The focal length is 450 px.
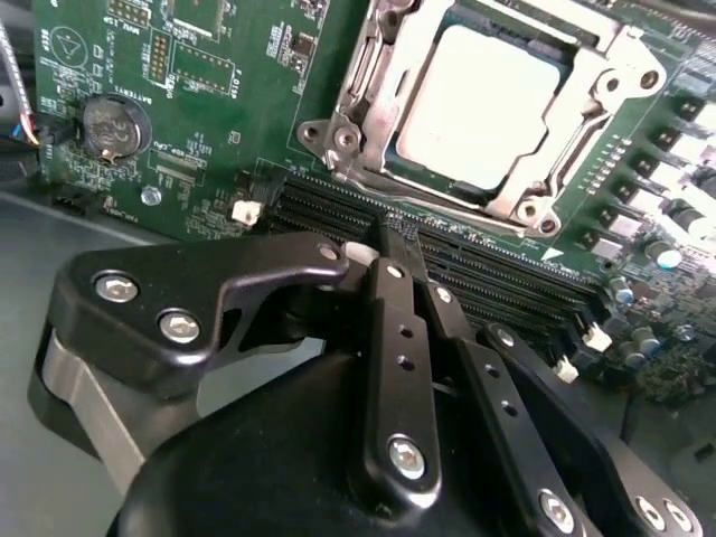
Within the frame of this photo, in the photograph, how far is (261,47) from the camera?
0.142 metres

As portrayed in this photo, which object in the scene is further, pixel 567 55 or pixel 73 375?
pixel 567 55

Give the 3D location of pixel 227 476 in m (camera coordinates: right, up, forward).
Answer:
(-0.017, -0.028, 0.058)

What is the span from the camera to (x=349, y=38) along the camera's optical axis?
138mm

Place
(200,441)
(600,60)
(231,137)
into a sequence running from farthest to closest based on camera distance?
1. (231,137)
2. (600,60)
3. (200,441)

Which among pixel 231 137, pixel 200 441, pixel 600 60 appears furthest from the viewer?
pixel 231 137

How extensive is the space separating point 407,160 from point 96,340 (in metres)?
0.113

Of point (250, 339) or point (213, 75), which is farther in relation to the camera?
point (213, 75)

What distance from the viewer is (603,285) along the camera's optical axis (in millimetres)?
180

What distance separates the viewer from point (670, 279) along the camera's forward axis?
17.6 cm

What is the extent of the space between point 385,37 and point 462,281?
0.316 feet

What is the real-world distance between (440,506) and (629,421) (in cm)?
16.9

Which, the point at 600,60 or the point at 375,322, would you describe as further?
the point at 600,60

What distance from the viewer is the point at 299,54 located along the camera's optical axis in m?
0.142

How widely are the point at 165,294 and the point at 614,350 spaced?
196 millimetres

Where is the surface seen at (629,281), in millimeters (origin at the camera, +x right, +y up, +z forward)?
(110, -7, 178)

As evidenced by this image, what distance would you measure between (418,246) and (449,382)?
62 millimetres

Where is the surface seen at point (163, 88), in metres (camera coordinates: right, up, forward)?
(-0.066, 0.061, 0.151)

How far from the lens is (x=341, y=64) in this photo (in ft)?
0.467

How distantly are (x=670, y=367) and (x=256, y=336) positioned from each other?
0.195 meters

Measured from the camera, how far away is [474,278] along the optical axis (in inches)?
7.11

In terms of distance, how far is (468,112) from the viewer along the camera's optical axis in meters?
0.140

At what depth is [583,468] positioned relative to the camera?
0.300 ft
